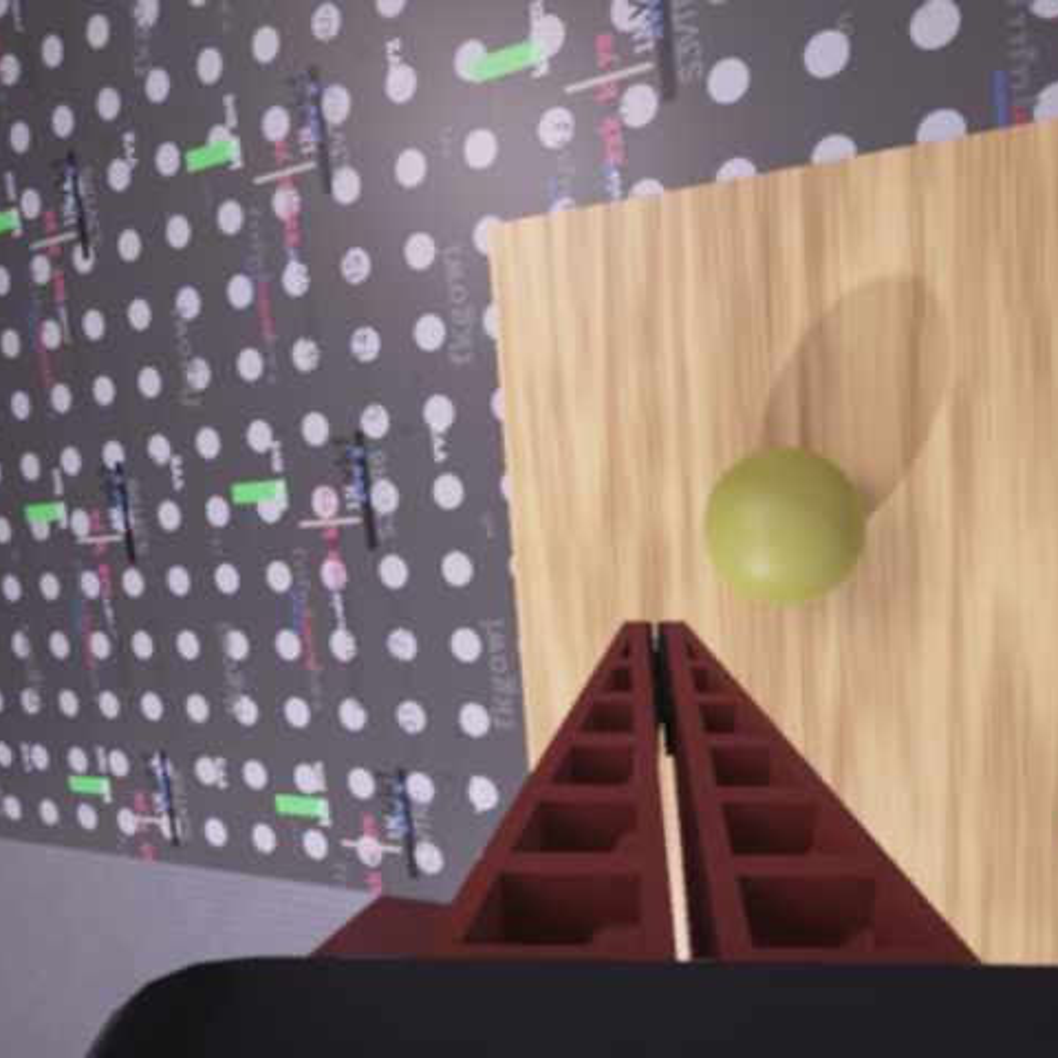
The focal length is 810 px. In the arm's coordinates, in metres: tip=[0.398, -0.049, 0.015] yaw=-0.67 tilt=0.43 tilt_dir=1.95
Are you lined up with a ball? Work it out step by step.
Ball: at (783, 527)
Where the gripper would land: (769, 553)
Error right in the image: about 0.005 m
Error up in the image: about 0.009 m
Image right, in the arm's axes = (cos(yaw), sin(yaw)) = (cos(-0.67), sin(-0.67)) = (0.784, -0.621)
Image up, in the arm's axes = (-sin(yaw), cos(yaw)) = (0.621, 0.784)
Move = error right * image right + error up * image up = 0.005 * (0.784, -0.621) + 0.009 * (0.621, 0.784) = (0.010, 0.004) m
New position = tip + move = (0.398, -0.049) + (0.010, 0.004) = (0.408, -0.045) m
Distance to move = sqrt(0.010^2 + 0.004^2) = 0.011 m
Lined up (within 0.02 m)? 0.011 < 0.02, so yes
